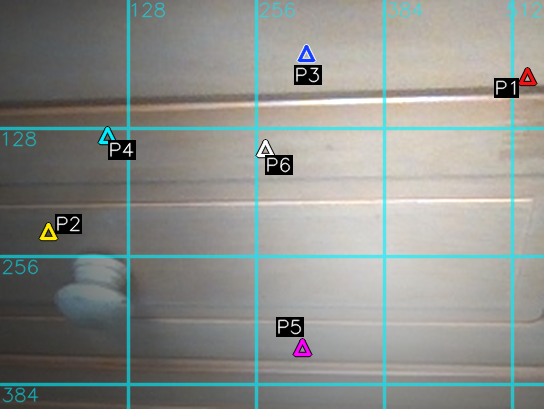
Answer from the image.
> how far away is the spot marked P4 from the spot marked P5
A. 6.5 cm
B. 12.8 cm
B. 12.8 cm
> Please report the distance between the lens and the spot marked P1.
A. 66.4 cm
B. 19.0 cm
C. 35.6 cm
B. 19.0 cm
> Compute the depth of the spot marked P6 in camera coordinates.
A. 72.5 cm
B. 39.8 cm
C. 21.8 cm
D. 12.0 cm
C. 21.8 cm
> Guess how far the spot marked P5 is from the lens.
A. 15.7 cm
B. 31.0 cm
B. 31.0 cm
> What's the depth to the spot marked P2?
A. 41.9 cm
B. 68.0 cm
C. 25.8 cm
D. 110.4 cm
C. 25.8 cm
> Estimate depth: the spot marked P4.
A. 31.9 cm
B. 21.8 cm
B. 21.8 cm
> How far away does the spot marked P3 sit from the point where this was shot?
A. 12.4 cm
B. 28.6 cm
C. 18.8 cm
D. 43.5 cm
C. 18.8 cm
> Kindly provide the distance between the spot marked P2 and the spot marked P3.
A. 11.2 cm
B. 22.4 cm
A. 11.2 cm
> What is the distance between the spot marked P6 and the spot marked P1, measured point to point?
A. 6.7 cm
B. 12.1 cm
A. 6.7 cm
